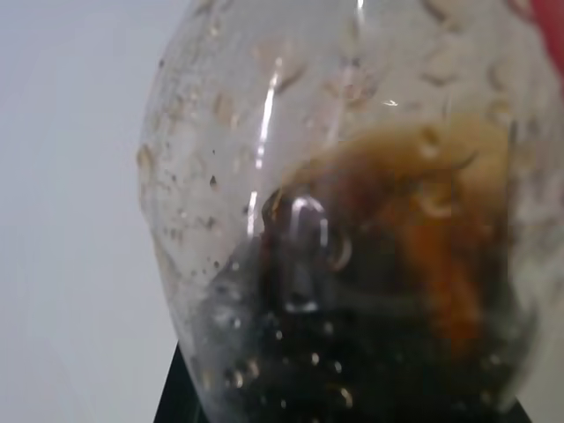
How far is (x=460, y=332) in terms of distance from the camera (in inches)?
2.95

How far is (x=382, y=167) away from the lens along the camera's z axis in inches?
6.53

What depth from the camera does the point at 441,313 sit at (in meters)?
0.077

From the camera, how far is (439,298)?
102 millimetres

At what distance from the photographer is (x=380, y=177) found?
0.524 feet
